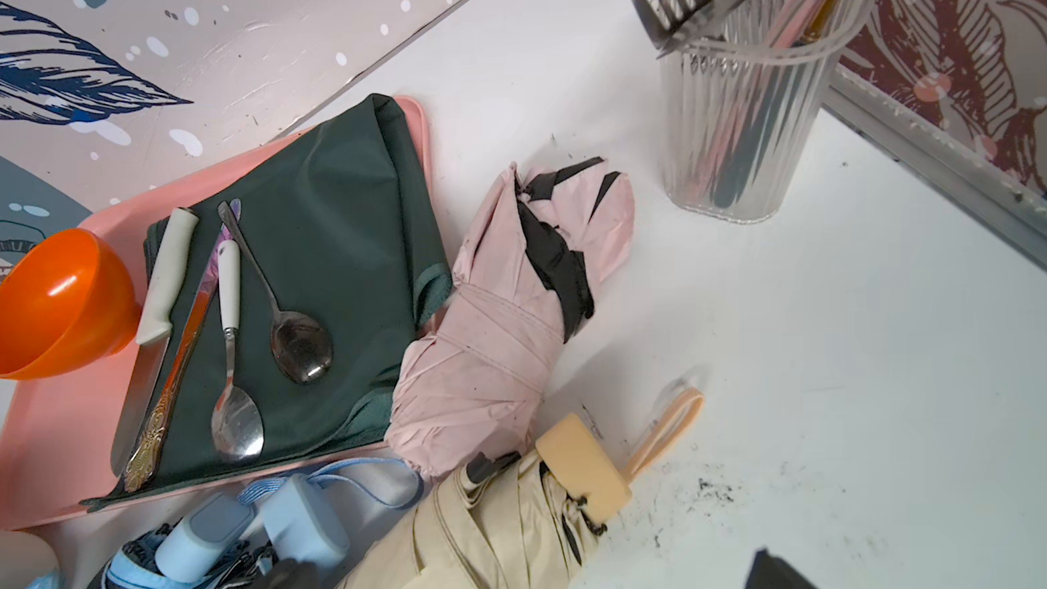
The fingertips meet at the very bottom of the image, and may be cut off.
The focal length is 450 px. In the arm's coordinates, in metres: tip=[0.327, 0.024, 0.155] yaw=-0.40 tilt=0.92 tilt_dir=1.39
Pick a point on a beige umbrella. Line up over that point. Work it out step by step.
Beige umbrella: pixel (495, 543)
Spot straight below the gripper: (609, 559)
Offset right in the image ≈ -0.041 m
Offset up in the image ≈ 0.007 m
Image right, in the arm's axes = (cos(yaw), sin(yaw)) = (cos(-0.40), sin(-0.40)) = (0.921, -0.389)
Image up, in the arm's axes = (-sin(yaw), cos(yaw)) = (0.389, 0.921)
Move = offset right × image right + offset up × image up = -0.041 × (0.921, -0.389) + 0.007 × (0.389, 0.921) = (-0.035, 0.022) m
Goal = tip + move = (0.327, 0.024) + (-0.035, 0.022) = (0.292, 0.046) m
Length of the move = √((-0.035)² + 0.022²) = 0.041 m
Lined up to begin with (within 0.02 m)? 0.041 ≥ 0.02, so no
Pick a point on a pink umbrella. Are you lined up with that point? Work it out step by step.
Pink umbrella: pixel (548, 236)
Spot straight below the gripper: (609, 559)
Offset right in the image ≈ -0.014 m
Offset up in the image ≈ 0.138 m
Image right, in the arm's axes = (cos(yaw), sin(yaw)) = (cos(-0.40), sin(-0.40)) = (0.921, -0.389)
Image up, in the arm's axes = (-sin(yaw), cos(yaw)) = (0.389, 0.921)
Move = offset right × image right + offset up × image up = -0.014 × (0.921, -0.389) + 0.138 × (0.389, 0.921) = (0.041, 0.133) m
Goal = tip + move = (0.327, 0.024) + (0.041, 0.133) = (0.368, 0.157) m
Length of the move = √(0.041² + 0.133²) = 0.139 m
Lined up (within 0.02 m)? 0.139 ≥ 0.02, so no
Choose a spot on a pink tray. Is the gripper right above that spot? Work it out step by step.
Pink tray: pixel (49, 468)
Spot straight below the gripper: (609, 559)
Offset right in the image ≈ -0.423 m
Offset up in the image ≈ 0.052 m
Image right, in the arm's axes = (cos(yaw), sin(yaw)) = (cos(-0.40), sin(-0.40)) = (0.921, -0.389)
Image up, in the arm's axes = (-sin(yaw), cos(yaw)) = (0.389, 0.921)
Move = offset right × image right + offset up × image up = -0.423 × (0.921, -0.389) + 0.052 × (0.389, 0.921) = (-0.369, 0.212) m
Goal = tip + move = (0.327, 0.024) + (-0.369, 0.212) = (-0.042, 0.236) m
Length of the move = √((-0.369)² + 0.212²) = 0.426 m
Lined up (within 0.02 m)? 0.426 ≥ 0.02, so no
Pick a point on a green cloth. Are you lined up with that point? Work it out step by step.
Green cloth: pixel (339, 219)
Spot straight below the gripper: (609, 559)
Offset right in the image ≈ -0.184 m
Offset up in the image ≈ 0.211 m
Image right, in the arm's axes = (cos(yaw), sin(yaw)) = (cos(-0.40), sin(-0.40)) = (0.921, -0.389)
Image up, in the arm's axes = (-sin(yaw), cos(yaw)) = (0.389, 0.921)
Move = offset right × image right + offset up × image up = -0.184 × (0.921, -0.389) + 0.211 × (0.389, 0.921) = (-0.087, 0.266) m
Goal = tip + move = (0.327, 0.024) + (-0.087, 0.266) = (0.240, 0.290) m
Length of the move = √((-0.087)² + 0.266²) = 0.280 m
Lined up (within 0.02 m)? 0.280 ≥ 0.02, so no
